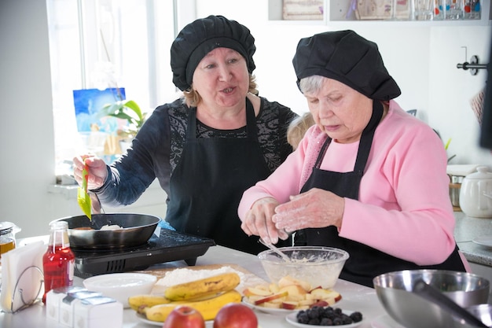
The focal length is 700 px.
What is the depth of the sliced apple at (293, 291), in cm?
168.3
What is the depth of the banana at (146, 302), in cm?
163.6
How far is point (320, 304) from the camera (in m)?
1.64
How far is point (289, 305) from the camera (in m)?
1.63
